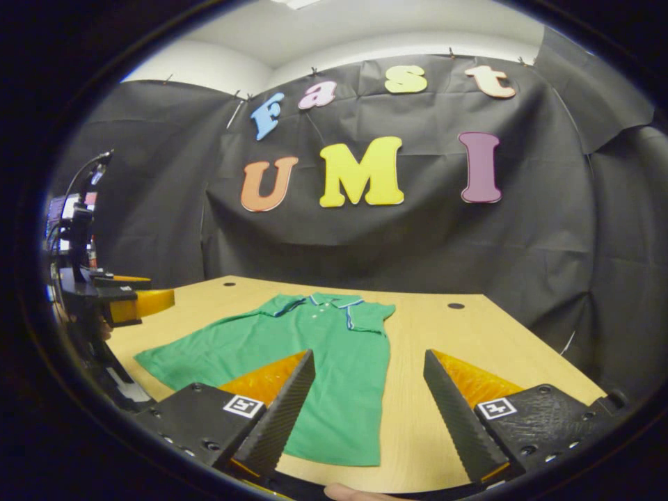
which one closer to camera, pixel column 226, row 237 or pixel column 518, row 236?
pixel column 518, row 236
which one closer to camera, pixel column 330, row 94 or pixel column 403, row 349?
pixel column 403, row 349
which one closer to camera, pixel column 326, row 271 or pixel column 532, row 325?
pixel column 532, row 325
What distance is pixel column 284, row 113 from the camera at?
1.001 meters
